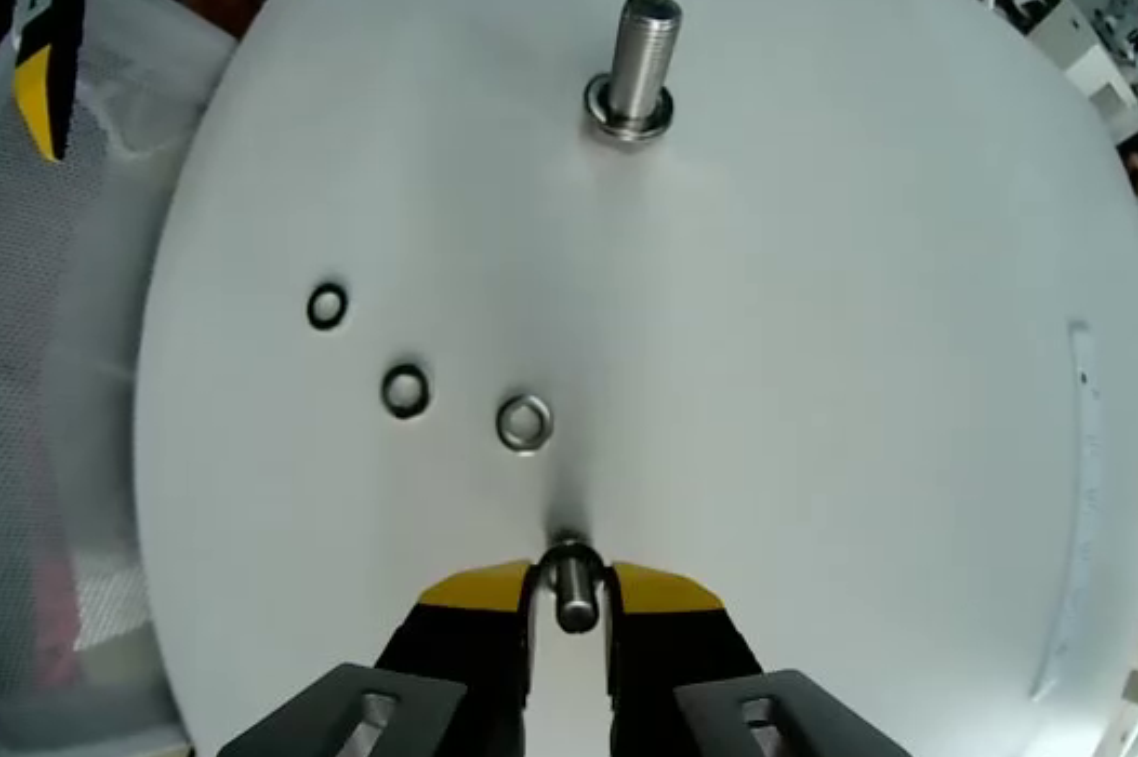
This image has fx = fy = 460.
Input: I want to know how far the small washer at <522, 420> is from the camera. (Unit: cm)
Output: 15.0 centimeters.
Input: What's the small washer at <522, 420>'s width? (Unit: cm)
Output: 1.8 centimeters.
